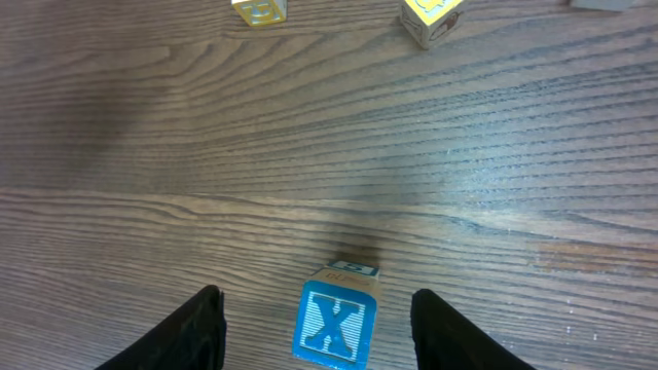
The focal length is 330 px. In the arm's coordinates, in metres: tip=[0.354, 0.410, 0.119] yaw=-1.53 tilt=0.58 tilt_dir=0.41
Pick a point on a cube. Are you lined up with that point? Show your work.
Cube: pixel (341, 291)
Spot straight below the gripper: (346, 282)
Offset right in the image ≈ -0.001 m
Offset up in the image ≈ -0.003 m
Image right, in the arm's axes = (cos(yaw), sin(yaw)) = (cos(-1.53), sin(-1.53)) = (0.041, -0.999)
Image up, in the arm's axes = (-sin(yaw), cos(yaw)) = (0.999, 0.041)
Move = offset right × image right + offset up × image up = -0.001 × (0.041, -0.999) + (-0.003) × (0.999, 0.041) = (-0.003, 0.001) m
Target = tip + move = (0.354, 0.410) + (-0.003, 0.001) = (0.351, 0.411) m
Distance to move = √((-0.003)² + 0.001²) = 0.003 m
Lined up (within 0.02 m)? 0.003 < 0.02, so yes
